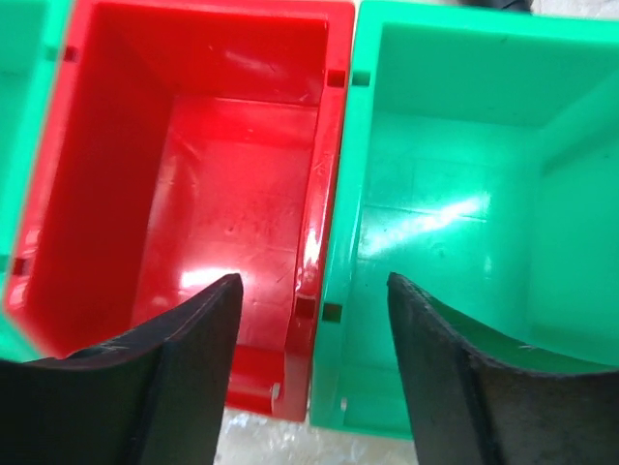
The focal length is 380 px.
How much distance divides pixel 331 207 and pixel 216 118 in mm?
125

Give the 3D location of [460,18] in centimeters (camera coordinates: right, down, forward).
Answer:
(5.7, -8.7, 14.9)

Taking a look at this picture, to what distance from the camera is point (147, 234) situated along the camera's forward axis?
0.222 m

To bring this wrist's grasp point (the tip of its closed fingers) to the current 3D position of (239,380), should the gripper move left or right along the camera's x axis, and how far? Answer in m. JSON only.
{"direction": "left", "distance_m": 0.033}

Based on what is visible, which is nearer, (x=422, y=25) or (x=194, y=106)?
(x=422, y=25)

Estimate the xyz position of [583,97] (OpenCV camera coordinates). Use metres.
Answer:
(0.123, -0.065, 0.174)

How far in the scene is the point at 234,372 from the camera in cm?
17.3

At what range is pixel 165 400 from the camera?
0.251 ft

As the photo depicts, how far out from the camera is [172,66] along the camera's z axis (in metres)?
0.199

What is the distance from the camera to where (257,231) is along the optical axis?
0.220 metres

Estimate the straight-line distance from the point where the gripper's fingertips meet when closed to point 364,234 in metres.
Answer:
0.074

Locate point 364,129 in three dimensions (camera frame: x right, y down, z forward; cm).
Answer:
(1.8, -4.1, 14.5)

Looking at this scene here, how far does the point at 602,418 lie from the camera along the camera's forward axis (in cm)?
4.3

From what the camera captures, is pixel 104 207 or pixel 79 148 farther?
pixel 104 207

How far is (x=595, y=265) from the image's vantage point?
15.9 centimetres

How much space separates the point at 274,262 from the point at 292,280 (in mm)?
15

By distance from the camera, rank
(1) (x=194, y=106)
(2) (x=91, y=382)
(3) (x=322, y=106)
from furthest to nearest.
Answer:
(1) (x=194, y=106) → (3) (x=322, y=106) → (2) (x=91, y=382)

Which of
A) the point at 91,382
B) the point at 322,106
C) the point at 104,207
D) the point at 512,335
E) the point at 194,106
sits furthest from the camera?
the point at 194,106

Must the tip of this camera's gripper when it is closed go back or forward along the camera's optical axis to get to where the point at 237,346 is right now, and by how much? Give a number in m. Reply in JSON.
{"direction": "forward", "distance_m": 0.061}

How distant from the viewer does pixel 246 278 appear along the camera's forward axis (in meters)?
0.217

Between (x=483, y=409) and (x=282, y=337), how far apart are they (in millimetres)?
155

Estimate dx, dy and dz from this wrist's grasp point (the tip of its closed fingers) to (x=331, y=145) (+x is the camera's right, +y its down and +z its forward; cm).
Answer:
(0.7, -5.3, -0.4)

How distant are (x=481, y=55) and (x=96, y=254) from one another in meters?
0.196

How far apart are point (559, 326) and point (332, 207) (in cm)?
13.2

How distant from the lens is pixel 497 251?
21.0 centimetres

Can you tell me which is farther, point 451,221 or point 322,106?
point 451,221

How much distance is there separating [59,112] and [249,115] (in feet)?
0.334
